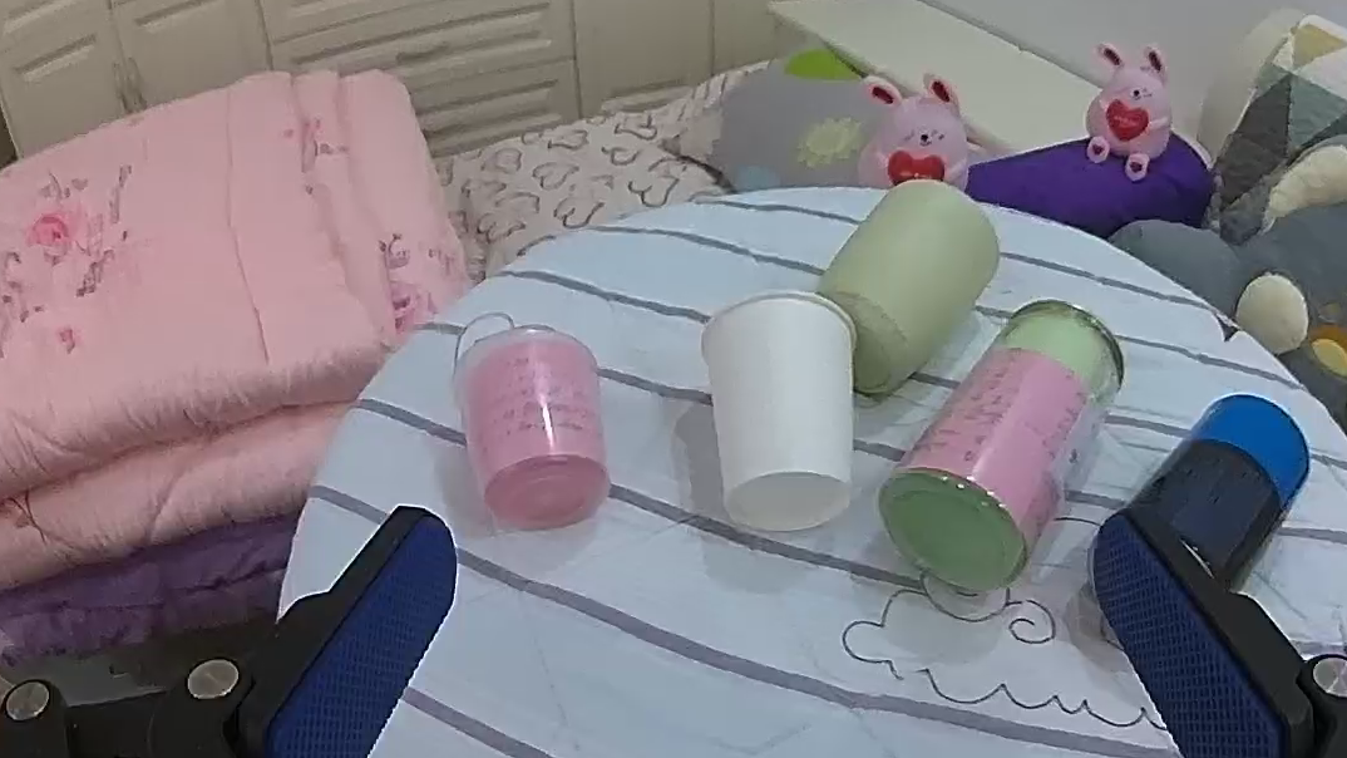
- To bring the pink cup located at (524, 384) to the white paper cup located at (775, 350), is the motion to the right or to the left in the image?
Options: left | right
- right
- Assess: is the white paper cup located at (775, 350) too wide for a finger spread of 10 cm?
Options: No | Yes
- No
- Does the pale green cup located at (914, 271) have to move left or right to be centred horizontally in the picture?
Options: right | left
- left
